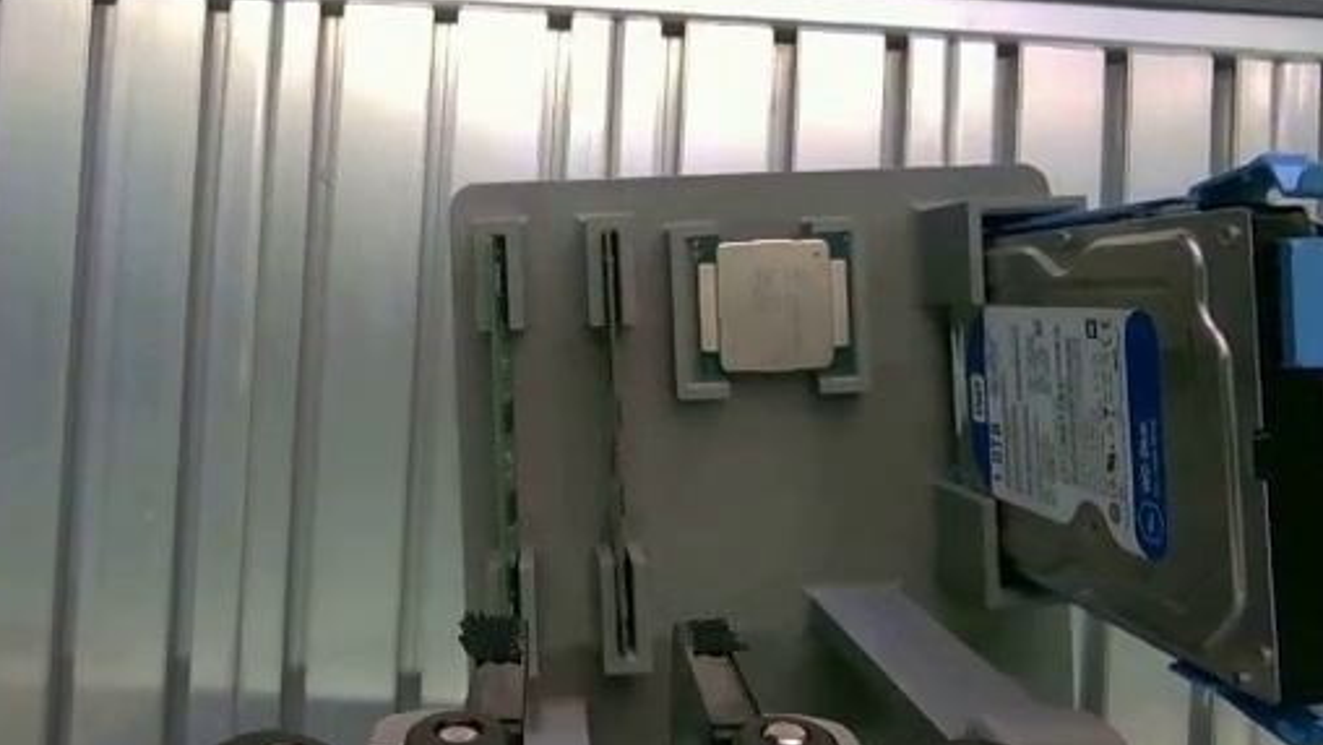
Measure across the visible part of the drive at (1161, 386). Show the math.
Actual size ≈ 10.2 cm
Edge pixels: (1151, 216), (1177, 658)
Size in the image = √((1177 - 1151)² + (658 - 216)²) = 443 px
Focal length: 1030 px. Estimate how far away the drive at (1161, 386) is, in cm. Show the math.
Depth = focal length × actual size / size in the image = 1030 × 10.2 / 443 = 23.7 cm
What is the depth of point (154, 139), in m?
0.352
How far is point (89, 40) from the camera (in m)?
0.353
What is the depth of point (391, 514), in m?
0.350
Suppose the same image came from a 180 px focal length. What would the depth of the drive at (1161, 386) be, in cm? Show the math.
Depth = focal length × actual size / size in the image = 180 × 10.2 / 443 = 4.1 cm
